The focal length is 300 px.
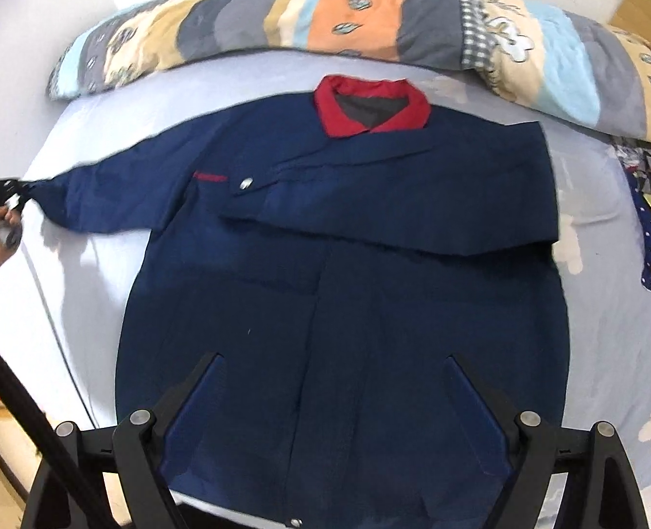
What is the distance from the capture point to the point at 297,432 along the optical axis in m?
0.269

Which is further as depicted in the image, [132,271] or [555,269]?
[132,271]

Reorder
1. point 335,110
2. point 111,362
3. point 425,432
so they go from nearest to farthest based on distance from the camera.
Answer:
point 425,432 → point 111,362 → point 335,110

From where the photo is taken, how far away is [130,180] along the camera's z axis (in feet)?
1.370

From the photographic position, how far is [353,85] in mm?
440

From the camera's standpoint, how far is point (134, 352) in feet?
1.002

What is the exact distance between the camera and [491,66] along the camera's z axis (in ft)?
1.205

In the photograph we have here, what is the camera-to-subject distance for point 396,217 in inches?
13.63

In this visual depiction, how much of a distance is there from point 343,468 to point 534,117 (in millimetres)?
637

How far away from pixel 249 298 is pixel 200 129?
1.018ft

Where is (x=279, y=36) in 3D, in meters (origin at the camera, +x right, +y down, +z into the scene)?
(-0.094, -0.452, 0.460)

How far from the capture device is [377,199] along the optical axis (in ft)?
1.173

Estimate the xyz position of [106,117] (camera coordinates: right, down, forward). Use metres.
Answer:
(-0.552, -0.371, 0.531)

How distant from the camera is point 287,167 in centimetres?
38.5

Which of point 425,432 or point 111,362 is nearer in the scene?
point 425,432

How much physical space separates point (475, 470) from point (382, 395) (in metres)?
0.142

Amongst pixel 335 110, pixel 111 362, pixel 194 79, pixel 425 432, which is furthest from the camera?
pixel 194 79

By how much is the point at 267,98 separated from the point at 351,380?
1.467ft

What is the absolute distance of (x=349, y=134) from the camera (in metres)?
0.396

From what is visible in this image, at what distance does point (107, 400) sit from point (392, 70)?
0.715 m

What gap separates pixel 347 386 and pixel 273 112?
0.407 metres

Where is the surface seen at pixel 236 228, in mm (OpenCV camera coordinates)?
(-110, -45, 357)

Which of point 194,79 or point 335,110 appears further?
point 194,79
